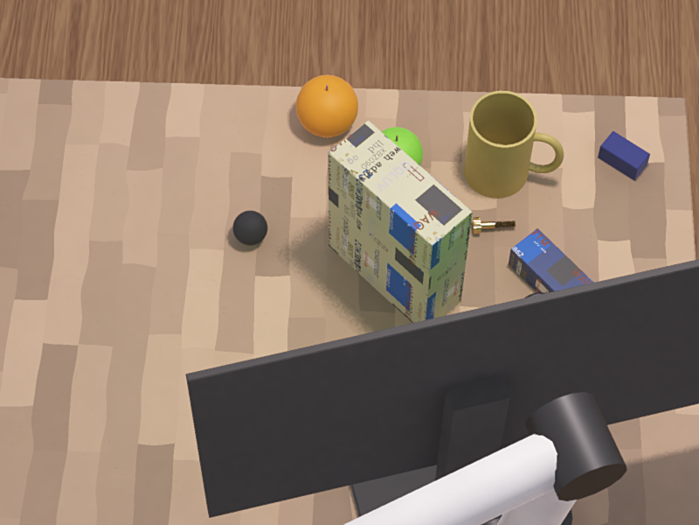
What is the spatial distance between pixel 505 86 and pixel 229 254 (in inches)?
51.51

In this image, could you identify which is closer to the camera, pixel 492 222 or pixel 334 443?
pixel 334 443

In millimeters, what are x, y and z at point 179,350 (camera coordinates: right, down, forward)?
(-189, 98, 2133)

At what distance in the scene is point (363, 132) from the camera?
2.030m

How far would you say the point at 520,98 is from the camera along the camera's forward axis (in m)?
2.162

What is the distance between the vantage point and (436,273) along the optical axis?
6.675 feet

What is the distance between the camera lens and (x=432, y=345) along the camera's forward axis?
172.0cm

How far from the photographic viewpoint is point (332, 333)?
2.144 metres

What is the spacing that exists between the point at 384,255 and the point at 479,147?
0.175 metres

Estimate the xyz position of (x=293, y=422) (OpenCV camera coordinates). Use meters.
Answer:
(-0.053, 0.149, 1.792)

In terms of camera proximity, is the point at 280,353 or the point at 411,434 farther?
the point at 411,434

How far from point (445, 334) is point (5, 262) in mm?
677

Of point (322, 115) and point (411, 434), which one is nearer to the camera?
point (411, 434)

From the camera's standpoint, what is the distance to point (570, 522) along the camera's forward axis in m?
2.030

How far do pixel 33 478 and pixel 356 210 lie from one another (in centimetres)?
44.9

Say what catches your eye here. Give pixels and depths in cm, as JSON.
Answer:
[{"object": "bolt", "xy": [489, 224], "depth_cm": 219.7}, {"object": "block", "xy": [624, 156], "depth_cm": 222.5}]

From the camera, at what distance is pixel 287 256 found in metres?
2.190

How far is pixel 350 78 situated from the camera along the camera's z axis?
340.1cm
